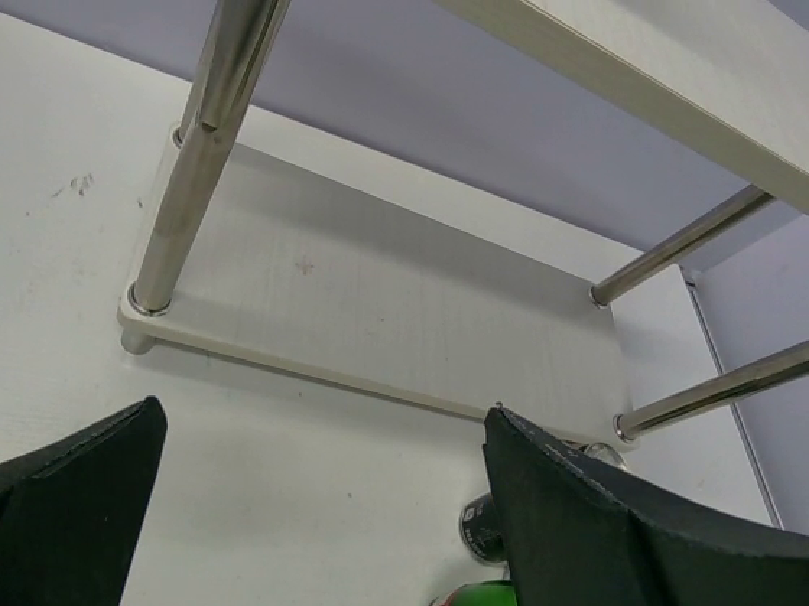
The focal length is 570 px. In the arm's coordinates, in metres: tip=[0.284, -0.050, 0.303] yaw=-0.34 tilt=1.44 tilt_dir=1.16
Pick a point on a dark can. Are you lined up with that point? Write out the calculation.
Dark can: pixel (480, 523)
Going straight down, the gripper lands at: (141, 575)
Offset right in the picture ≈ 0.261 m
Offset up in the picture ≈ 0.059 m
Picture right, in the arm's axes = (cos(yaw), sin(yaw)) = (cos(-0.34), sin(-0.34)) = (0.943, -0.333)
Picture up, in the arm's axes = (-sin(yaw), cos(yaw)) = (0.333, 0.943)
Move = offset right * picture right + offset up * picture up = 0.261 * (0.943, -0.333) + 0.059 * (0.333, 0.943) = (0.266, -0.031) m
New position = tip + move = (0.284, -0.050) + (0.266, -0.031) = (0.550, -0.081) m
Length of the move = sqrt(0.266^2 + (-0.031)^2) = 0.268 m
Lined up (within 0.02 m)? 0.268 >= 0.02, so no
